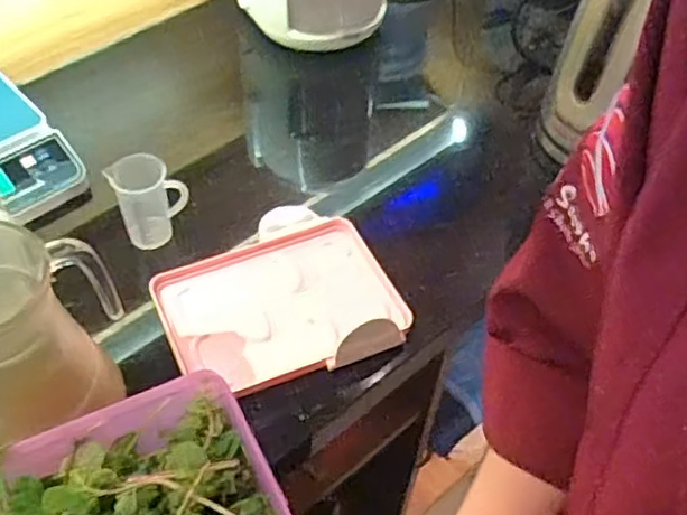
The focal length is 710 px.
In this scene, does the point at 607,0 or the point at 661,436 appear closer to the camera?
the point at 661,436

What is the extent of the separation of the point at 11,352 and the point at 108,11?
0.636 metres

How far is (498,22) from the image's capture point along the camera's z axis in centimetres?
112.7

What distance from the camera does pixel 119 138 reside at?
1.062m

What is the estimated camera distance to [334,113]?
105.6 cm

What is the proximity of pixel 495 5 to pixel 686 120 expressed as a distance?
0.930 m

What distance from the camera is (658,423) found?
0.845 ft

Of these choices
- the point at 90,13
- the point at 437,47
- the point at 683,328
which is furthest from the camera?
the point at 437,47

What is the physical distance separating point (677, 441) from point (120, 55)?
909mm

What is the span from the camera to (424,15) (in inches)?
42.48

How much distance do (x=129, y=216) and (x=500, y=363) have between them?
40.2 cm

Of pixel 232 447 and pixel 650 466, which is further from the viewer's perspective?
pixel 232 447

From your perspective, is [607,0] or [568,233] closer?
[568,233]

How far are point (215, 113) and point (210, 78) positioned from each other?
0.230 ft

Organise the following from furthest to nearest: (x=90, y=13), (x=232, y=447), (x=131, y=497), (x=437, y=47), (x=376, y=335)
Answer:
(x=437, y=47) > (x=90, y=13) > (x=376, y=335) > (x=232, y=447) > (x=131, y=497)

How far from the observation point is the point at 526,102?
3.904ft

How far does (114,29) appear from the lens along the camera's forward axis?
95.5 centimetres

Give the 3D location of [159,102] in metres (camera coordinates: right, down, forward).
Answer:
(-0.278, -0.231, 1.067)

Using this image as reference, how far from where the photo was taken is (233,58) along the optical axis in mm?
1104

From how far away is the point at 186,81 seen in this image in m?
1.073

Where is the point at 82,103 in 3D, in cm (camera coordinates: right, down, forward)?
(-36.3, -21.2, 97.6)

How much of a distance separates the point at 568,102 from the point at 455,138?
545 millimetres

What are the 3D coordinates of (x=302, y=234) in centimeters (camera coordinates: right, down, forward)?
(-4.5, -2.2, 73.4)
